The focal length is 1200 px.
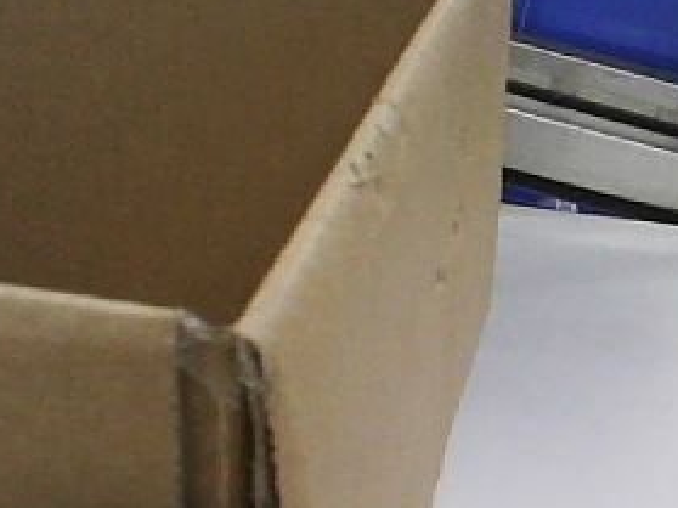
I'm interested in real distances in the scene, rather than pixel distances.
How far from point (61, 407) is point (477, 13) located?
0.200 meters

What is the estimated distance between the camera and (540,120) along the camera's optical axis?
77.4 centimetres

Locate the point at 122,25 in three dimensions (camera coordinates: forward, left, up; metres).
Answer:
(0.408, 0.070, 0.074)

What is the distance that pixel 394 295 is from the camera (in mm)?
230

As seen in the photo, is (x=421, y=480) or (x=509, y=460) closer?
(x=421, y=480)

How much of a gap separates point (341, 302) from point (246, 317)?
0.037 m

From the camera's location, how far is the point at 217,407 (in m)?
0.144

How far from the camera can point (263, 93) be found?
0.406m

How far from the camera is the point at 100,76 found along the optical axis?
41.7cm

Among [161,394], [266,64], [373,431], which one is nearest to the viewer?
[161,394]

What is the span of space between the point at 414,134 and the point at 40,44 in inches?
8.50

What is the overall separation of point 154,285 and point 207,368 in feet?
1.000

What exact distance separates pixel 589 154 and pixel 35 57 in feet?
1.442

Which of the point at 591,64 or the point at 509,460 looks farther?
the point at 591,64

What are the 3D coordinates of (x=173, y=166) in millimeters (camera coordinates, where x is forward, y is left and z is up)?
(424, 56, 30)

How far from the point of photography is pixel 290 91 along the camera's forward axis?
403mm

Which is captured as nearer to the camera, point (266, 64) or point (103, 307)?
point (103, 307)

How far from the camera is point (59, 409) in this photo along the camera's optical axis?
0.482 ft

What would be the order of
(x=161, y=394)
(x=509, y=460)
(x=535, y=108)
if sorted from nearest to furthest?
(x=161, y=394)
(x=509, y=460)
(x=535, y=108)

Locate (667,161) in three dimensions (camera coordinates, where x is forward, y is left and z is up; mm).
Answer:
(763, -209, 59)

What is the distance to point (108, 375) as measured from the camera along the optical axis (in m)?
0.145

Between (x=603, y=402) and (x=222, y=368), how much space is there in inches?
18.43

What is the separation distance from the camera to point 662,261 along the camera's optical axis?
2.369 feet
